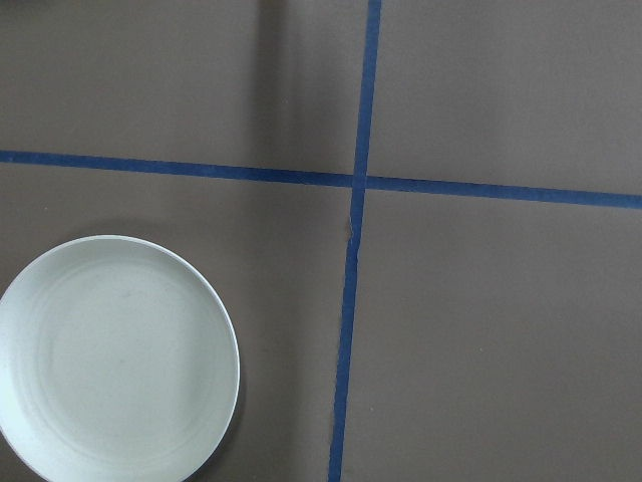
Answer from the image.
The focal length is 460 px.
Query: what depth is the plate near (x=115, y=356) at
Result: ~378 millimetres
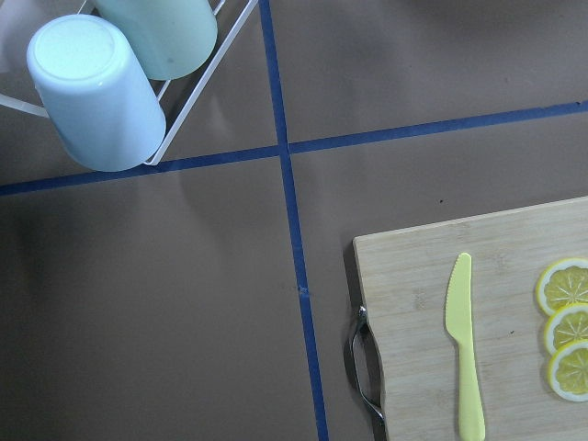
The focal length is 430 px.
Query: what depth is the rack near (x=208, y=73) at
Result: ~390 millimetres
